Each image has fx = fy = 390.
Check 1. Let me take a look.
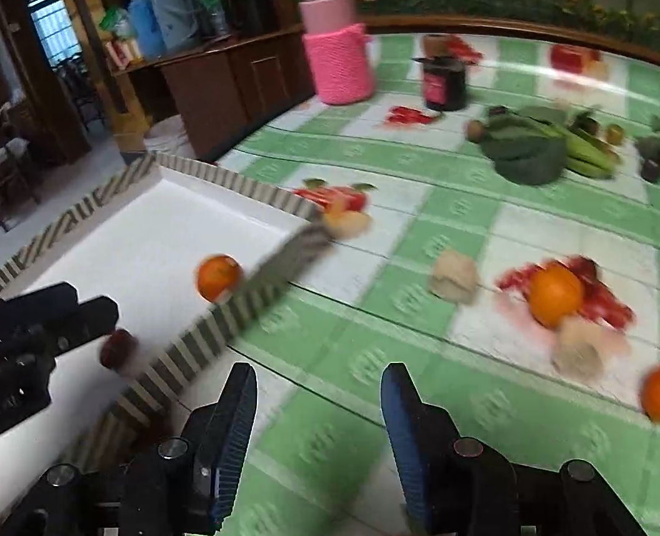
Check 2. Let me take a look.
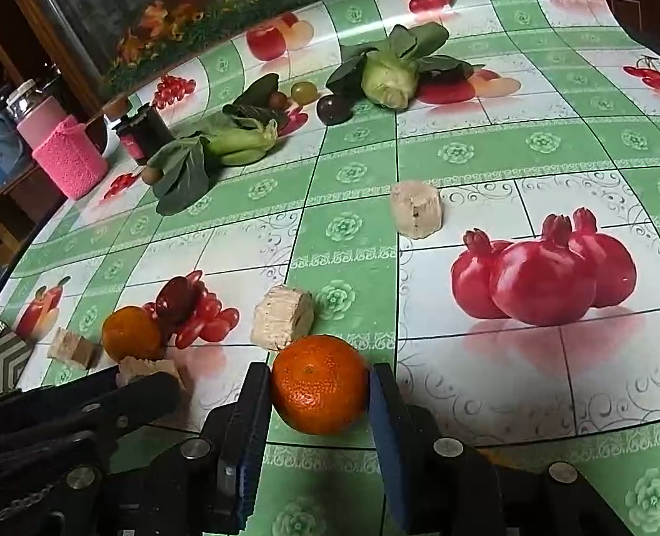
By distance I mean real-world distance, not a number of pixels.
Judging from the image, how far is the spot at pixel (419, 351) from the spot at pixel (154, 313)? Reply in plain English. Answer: Close to 0.144m.
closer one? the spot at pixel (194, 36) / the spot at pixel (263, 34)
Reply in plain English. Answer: Looks like the spot at pixel (263, 34).
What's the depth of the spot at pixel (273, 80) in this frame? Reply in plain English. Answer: 0.352m.
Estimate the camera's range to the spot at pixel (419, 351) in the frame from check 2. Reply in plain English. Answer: Somewhere near 0.149m.
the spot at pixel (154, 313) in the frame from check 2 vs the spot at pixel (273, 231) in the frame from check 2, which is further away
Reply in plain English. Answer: The spot at pixel (273, 231) in the frame from check 2 is deeper.
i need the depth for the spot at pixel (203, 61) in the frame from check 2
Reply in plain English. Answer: I'd say 0.470m.
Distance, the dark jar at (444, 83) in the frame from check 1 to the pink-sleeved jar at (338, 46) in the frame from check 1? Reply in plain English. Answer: I get 0.136m.
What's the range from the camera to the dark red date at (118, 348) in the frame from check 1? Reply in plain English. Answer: 0.217m.
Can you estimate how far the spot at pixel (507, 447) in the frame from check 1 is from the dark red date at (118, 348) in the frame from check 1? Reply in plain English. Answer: The distance is about 0.231m.
